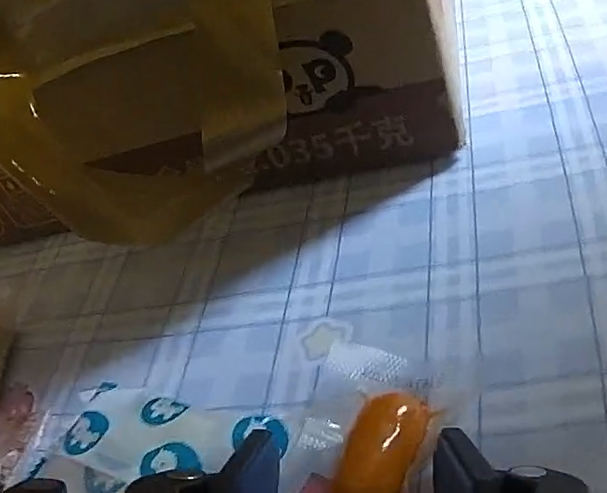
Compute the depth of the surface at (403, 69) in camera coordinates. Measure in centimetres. 23.2 cm.
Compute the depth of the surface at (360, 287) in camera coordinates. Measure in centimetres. 22.5 cm.
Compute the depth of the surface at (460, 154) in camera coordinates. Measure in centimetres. 25.8 cm.
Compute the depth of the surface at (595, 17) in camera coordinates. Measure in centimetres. 30.2 cm.
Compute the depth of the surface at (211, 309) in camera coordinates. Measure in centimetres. 24.5 cm.
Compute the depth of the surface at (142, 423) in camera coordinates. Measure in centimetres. 17.5 cm.
